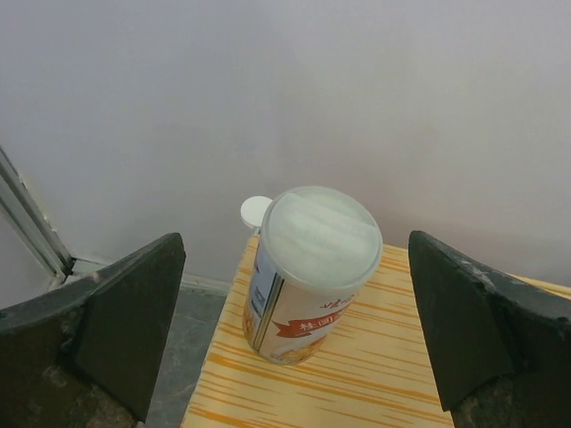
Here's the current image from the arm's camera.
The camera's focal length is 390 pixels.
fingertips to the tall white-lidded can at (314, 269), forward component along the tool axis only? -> Roughly 0.014 m.
